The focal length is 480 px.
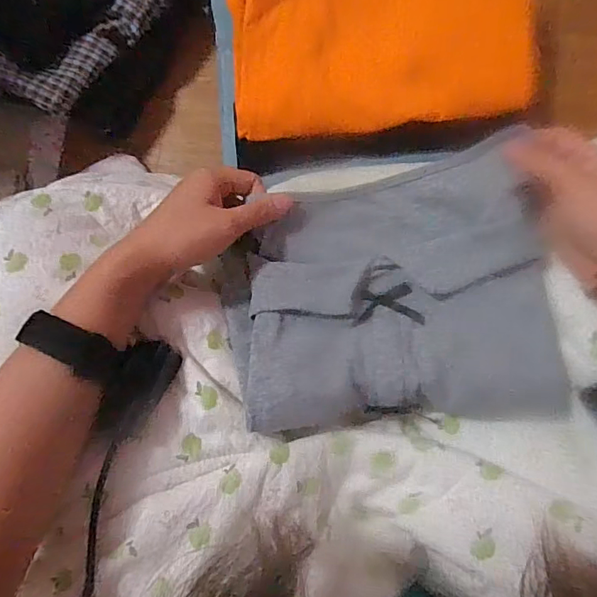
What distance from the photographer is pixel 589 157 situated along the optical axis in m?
0.338

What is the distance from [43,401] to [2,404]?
22 millimetres

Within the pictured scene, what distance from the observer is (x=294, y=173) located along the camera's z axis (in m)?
0.520

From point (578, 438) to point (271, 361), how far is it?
0.731 ft

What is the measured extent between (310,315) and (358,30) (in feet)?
0.929

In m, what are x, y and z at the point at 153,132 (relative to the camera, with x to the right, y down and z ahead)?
(-0.180, -0.207, 0.597)

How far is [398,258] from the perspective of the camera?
383mm

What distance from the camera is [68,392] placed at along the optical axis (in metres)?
0.312

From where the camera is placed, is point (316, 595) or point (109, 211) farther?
point (109, 211)

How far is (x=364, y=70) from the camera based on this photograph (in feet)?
1.525

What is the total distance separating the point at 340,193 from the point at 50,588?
35.8cm

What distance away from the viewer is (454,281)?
0.372 metres

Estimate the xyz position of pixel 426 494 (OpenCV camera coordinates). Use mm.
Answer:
(93, 143, 348)

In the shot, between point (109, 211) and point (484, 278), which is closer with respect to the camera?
point (484, 278)

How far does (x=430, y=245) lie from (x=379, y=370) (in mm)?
109

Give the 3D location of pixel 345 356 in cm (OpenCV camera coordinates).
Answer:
(3.5, 4.3, 35.8)

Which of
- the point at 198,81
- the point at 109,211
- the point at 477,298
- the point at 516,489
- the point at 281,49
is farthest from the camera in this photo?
the point at 198,81

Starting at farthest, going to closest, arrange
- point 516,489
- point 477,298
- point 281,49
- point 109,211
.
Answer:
point 281,49 > point 109,211 > point 477,298 > point 516,489

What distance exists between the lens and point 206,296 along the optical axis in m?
0.387

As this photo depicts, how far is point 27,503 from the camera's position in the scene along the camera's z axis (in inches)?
11.26

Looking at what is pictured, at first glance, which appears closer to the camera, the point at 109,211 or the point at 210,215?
the point at 210,215

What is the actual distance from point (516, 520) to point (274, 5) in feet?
1.578

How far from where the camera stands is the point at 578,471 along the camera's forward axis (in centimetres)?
33.2
